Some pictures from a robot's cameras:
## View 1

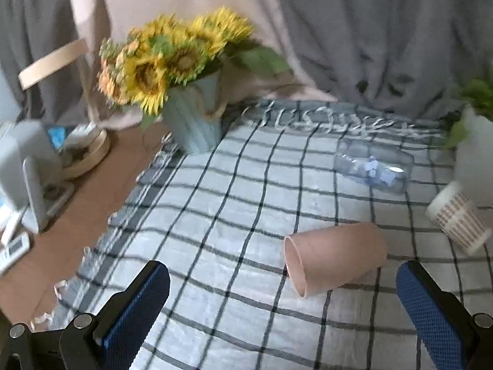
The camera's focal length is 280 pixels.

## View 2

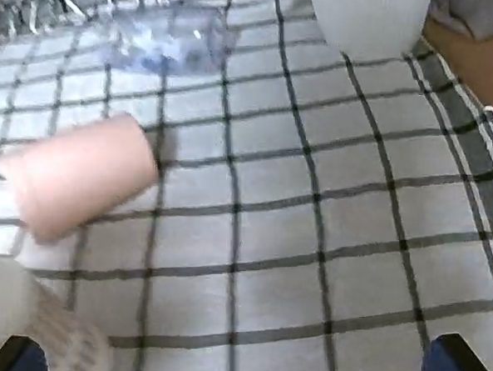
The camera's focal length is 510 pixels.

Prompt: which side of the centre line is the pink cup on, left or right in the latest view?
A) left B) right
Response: A) left

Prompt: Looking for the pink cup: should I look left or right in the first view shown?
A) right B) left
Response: A) right

